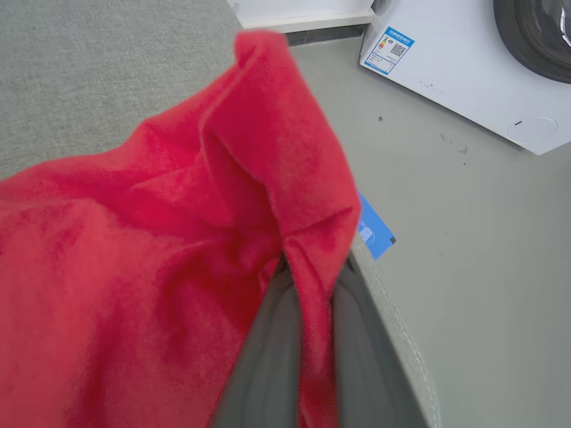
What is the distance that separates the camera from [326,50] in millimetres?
725

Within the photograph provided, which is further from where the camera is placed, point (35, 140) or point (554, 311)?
point (554, 311)

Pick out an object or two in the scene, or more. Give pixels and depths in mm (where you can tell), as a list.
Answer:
- floor [528, 268]: 585 mm
- red shirt [112, 268]
- blue-and-white label [388, 50]: 661 mm
- washing machine [468, 89]

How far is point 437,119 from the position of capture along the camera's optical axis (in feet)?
2.26

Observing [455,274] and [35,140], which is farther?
[455,274]

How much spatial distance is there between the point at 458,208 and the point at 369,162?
0.743ft

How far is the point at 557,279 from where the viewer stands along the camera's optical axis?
593mm

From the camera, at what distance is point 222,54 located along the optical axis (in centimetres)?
20.1

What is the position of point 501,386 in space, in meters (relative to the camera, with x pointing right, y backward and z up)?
(0.392, -0.484, -0.315)

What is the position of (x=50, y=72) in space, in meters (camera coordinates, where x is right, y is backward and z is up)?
(-0.123, -0.157, 0.074)

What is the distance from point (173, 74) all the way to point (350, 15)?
65.6 centimetres

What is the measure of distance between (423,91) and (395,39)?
0.14 meters

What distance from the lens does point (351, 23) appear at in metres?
0.69

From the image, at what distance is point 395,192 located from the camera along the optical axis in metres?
0.59

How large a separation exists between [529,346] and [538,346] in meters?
0.03

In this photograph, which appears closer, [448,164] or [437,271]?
[437,271]

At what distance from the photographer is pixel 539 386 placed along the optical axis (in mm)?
492

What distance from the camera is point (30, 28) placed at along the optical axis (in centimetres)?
16.3
